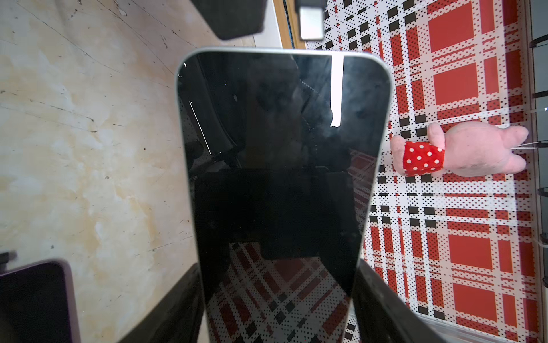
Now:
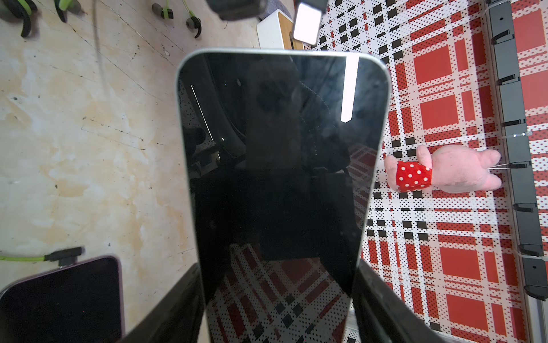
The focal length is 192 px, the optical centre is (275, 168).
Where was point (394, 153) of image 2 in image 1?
[401, 133]
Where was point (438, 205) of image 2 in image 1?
[449, 189]
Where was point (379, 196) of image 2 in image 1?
[384, 181]
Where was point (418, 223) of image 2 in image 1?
[425, 209]
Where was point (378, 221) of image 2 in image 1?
[382, 207]
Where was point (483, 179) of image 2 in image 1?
[505, 160]
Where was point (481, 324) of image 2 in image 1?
[489, 314]
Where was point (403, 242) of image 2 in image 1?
[408, 229]
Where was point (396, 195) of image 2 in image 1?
[402, 180]
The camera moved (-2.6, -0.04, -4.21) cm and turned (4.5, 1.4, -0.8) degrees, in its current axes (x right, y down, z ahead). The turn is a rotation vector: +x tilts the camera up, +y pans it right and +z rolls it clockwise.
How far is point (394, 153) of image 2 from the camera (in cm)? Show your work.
In image 1: (401, 133)
Lens distortion: small
With the camera's turn undone = (401, 133) rotated by (-4.5, -1.4, 0.8) degrees = (393, 150)
Parallax in y = 150 - 153 = -3 px, too small to triangulate
Depth by eye ~ 56.1 cm
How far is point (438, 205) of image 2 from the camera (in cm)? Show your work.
In image 1: (449, 189)
Lens distortion: small
With the camera's turn undone = (449, 189) rotated by (-4.5, -1.4, 0.8) degrees = (442, 206)
Parallax in x = 442 - 438 = 4 px, too small to triangulate
Depth by eye ~ 50.8 cm
